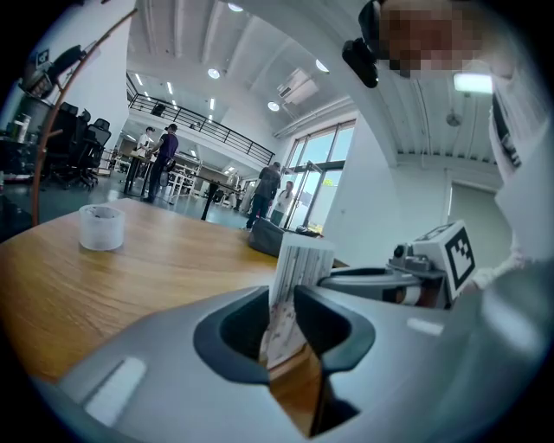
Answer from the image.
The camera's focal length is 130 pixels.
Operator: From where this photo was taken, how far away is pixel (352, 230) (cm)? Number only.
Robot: 245
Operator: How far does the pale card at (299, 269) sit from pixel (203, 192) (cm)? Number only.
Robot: 607
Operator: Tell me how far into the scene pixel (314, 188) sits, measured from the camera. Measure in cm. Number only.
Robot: 394
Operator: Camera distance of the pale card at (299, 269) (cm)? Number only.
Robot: 11
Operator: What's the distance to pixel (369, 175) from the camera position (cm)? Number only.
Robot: 239
